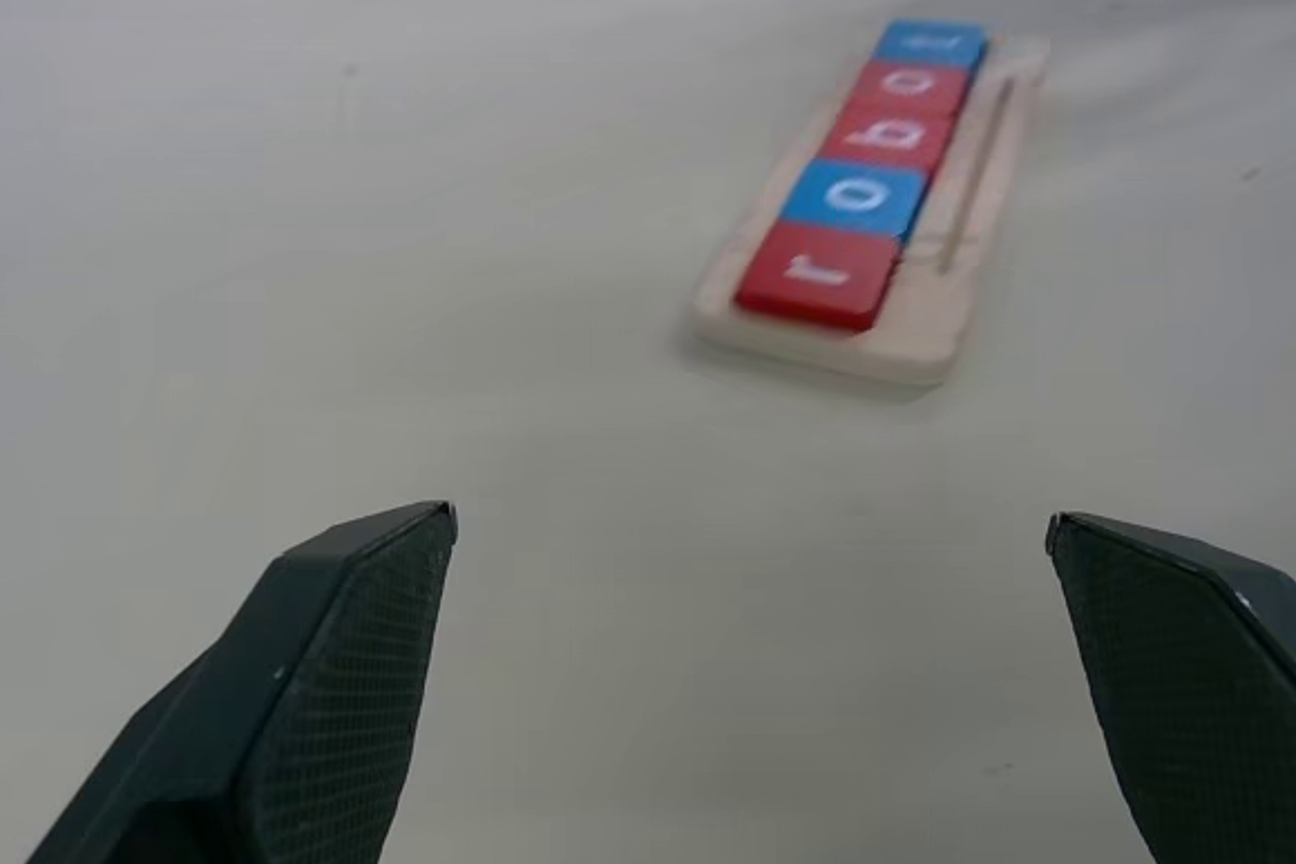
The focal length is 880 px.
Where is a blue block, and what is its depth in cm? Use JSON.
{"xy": [839, 195], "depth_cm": 20.7}
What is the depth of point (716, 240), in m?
0.219
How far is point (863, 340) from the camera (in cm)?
17.9
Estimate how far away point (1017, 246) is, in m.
0.208
